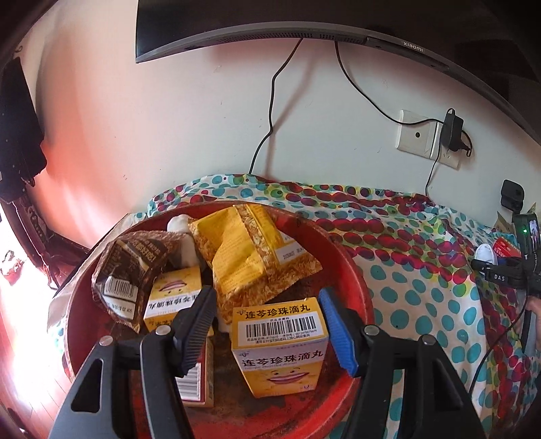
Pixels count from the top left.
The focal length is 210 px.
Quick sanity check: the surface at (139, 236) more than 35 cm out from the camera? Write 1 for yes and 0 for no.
0
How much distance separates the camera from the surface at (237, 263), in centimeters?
18.9 cm.
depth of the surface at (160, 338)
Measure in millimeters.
65 mm.
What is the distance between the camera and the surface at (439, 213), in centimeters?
36.3 cm.
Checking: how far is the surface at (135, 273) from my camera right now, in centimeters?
16.9 cm.
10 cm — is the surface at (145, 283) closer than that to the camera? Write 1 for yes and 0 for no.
0
